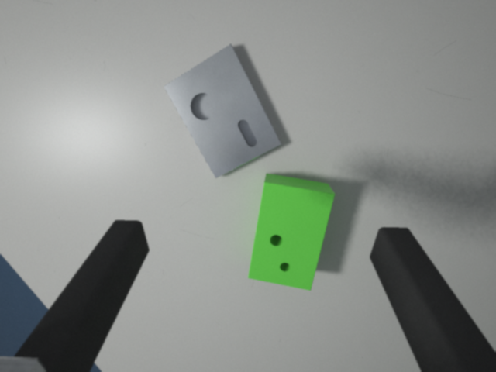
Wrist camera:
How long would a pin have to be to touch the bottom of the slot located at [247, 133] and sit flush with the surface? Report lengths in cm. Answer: 1
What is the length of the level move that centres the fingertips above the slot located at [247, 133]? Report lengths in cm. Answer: 4
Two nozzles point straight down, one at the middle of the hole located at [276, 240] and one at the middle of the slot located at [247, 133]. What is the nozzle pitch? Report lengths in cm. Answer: 10
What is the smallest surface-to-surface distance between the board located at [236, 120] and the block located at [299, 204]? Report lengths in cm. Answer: 2
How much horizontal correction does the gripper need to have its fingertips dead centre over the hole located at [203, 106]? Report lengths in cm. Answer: 9
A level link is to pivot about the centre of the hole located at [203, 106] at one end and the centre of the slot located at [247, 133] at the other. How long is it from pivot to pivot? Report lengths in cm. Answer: 5
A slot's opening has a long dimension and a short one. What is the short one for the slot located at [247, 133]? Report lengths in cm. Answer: 1
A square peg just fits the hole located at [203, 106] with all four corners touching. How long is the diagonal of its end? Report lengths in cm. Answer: 2
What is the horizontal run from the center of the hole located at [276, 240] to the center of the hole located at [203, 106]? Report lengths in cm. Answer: 13
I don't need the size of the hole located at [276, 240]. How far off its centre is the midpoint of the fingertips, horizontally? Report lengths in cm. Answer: 5
